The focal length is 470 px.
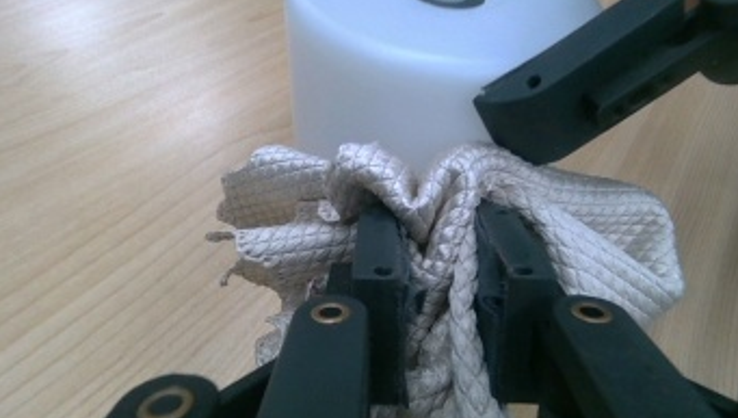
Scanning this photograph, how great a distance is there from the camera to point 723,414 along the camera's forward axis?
0.059 metres

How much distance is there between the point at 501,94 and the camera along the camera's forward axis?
76 millimetres

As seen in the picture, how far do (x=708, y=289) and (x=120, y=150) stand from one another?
0.294m

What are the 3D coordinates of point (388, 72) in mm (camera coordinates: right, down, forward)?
(4, -24, 84)

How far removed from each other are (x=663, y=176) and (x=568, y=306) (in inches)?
9.36

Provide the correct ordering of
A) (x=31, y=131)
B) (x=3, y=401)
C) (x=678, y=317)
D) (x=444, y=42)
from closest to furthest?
(x=444, y=42) → (x=3, y=401) → (x=678, y=317) → (x=31, y=131)

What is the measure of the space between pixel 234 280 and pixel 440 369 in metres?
0.133

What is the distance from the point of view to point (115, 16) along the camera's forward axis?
334mm

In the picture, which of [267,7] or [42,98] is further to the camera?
[267,7]

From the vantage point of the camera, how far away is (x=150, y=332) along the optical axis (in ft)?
0.586

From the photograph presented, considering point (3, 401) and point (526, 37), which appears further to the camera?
point (3, 401)

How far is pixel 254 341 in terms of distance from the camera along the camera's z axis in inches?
7.04

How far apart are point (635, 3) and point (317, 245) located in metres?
0.073

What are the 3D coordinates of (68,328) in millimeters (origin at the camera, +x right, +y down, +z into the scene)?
(-113, 45, 178)

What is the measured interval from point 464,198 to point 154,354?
13.9 centimetres

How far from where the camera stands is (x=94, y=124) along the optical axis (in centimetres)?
25.5

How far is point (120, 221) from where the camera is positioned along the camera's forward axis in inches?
8.38

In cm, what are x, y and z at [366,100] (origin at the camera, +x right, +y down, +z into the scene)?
(0.0, -2.0, 8.9)

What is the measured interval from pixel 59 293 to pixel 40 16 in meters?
0.242

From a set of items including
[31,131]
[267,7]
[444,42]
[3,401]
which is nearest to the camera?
[444,42]

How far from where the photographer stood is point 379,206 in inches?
3.79

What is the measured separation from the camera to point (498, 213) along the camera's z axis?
91 mm
